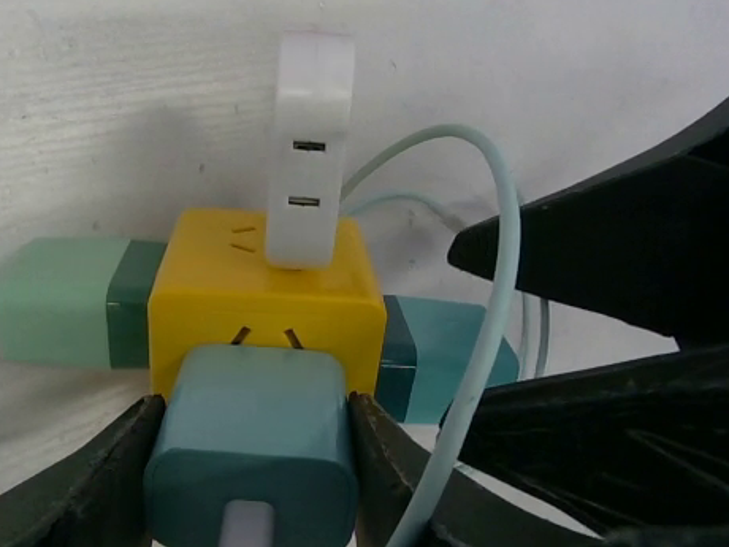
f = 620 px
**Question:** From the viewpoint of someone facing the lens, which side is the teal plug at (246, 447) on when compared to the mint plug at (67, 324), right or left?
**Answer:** left

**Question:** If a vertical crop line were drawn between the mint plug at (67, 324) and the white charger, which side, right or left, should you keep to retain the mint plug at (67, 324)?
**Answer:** left

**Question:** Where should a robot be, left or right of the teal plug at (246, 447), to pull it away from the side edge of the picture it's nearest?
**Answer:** right

